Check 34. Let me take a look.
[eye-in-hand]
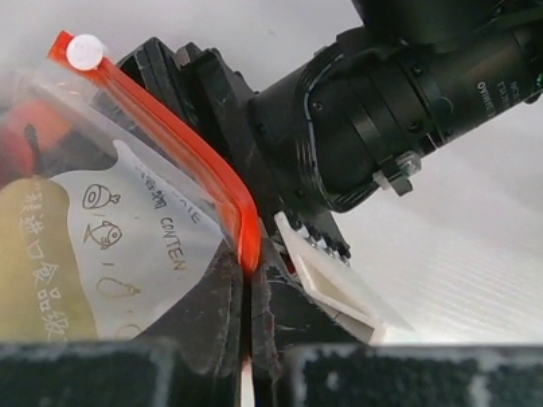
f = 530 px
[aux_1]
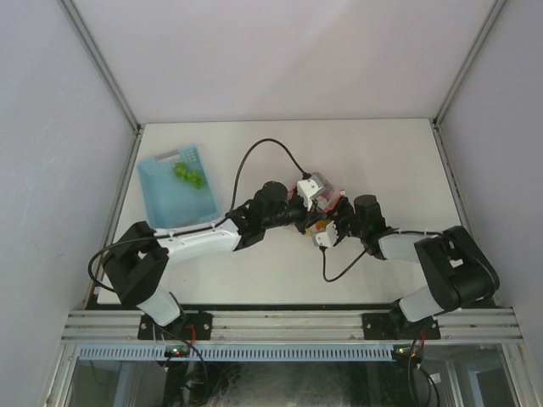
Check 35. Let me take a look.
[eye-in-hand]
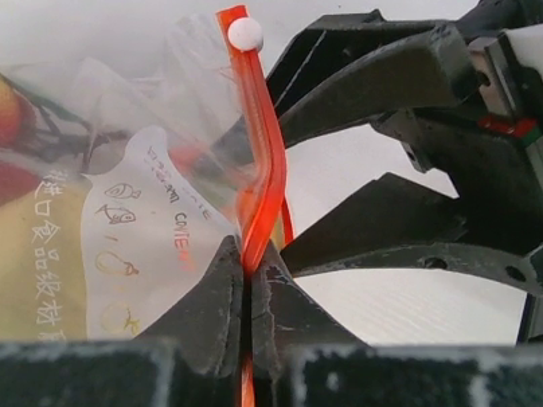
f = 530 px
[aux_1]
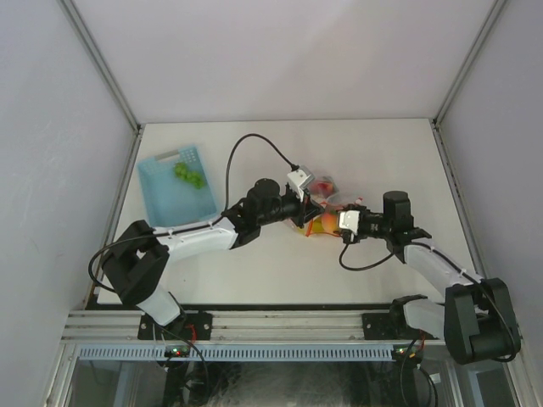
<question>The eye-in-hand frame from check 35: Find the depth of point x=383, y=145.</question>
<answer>Looks like 0.397 metres.</answer>
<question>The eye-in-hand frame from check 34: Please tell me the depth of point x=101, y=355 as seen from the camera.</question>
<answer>It's roughly 0.034 metres from the lens.</answer>
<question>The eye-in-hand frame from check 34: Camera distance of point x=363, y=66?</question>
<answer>0.183 metres from the camera.</answer>
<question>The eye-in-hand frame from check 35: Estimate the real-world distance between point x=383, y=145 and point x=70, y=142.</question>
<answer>Somewhere around 0.223 metres.</answer>
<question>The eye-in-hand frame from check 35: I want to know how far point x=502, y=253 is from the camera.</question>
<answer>0.180 metres or so.</answer>
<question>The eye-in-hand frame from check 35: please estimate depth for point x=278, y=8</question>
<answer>Around 0.422 metres.</answer>
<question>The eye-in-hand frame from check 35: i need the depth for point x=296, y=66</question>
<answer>It's roughly 0.214 metres from the lens.</answer>
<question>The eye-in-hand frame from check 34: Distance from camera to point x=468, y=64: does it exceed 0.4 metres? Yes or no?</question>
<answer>No.</answer>
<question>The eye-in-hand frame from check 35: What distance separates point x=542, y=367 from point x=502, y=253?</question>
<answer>Close to 0.158 metres.</answer>
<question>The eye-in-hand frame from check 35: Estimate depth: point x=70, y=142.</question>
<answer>It's roughly 0.319 metres from the lens.</answer>
